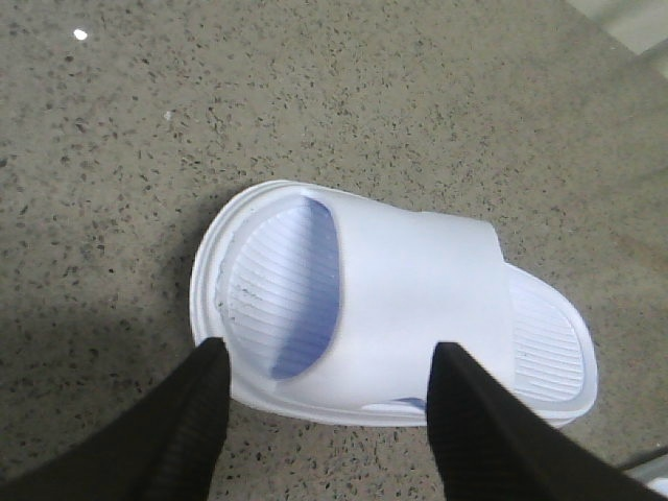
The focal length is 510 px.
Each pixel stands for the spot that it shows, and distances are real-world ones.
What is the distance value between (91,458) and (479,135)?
319mm

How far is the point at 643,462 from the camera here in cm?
34.6

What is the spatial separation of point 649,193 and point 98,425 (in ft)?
1.613

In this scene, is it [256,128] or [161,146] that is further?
[256,128]

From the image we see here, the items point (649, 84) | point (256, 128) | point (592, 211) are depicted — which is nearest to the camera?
point (256, 128)

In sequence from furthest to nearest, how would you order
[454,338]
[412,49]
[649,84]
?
[649,84]
[412,49]
[454,338]

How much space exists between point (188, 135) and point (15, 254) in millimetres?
80

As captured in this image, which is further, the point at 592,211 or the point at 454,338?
the point at 592,211

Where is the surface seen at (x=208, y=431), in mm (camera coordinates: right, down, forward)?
(-23, 36, 93)

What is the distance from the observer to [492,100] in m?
0.366

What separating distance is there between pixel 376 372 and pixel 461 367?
90mm

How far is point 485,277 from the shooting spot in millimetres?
212

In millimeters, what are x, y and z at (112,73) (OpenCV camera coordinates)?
(-88, -62, 206)

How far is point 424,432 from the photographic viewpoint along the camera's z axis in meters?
0.243

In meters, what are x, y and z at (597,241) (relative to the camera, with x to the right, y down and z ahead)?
(0.200, 0.009, 0.395)

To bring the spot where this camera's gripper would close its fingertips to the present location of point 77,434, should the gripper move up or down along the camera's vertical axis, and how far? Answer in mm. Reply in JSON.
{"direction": "down", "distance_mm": 31}

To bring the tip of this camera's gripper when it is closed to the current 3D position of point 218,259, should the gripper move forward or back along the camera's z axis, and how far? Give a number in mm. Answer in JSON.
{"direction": "forward", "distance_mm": 56}

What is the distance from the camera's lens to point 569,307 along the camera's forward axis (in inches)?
11.70

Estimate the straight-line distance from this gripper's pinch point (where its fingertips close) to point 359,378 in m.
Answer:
0.070

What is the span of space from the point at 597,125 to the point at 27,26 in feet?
1.425

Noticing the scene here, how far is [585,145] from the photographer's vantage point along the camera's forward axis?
431 millimetres

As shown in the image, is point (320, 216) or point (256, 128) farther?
point (256, 128)

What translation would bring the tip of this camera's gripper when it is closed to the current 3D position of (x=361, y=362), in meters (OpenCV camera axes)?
(0.010, 0.014, 0.066)

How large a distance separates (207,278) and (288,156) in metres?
0.094

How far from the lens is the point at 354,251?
7.67 inches

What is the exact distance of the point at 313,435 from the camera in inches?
8.25

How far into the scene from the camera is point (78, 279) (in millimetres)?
176
